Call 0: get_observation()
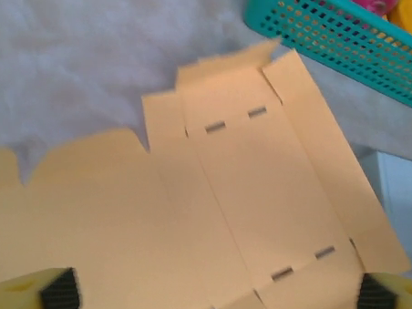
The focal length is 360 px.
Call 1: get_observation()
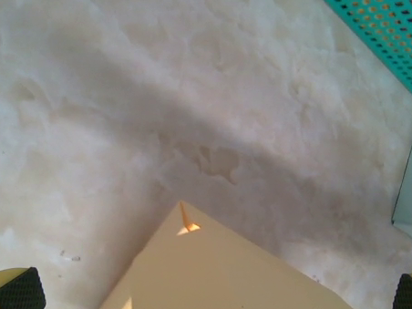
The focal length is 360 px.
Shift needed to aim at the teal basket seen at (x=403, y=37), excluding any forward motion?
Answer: Right 7.0 inches / up 1.1 inches.
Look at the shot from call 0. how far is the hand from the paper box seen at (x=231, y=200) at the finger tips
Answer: 9.0 inches.
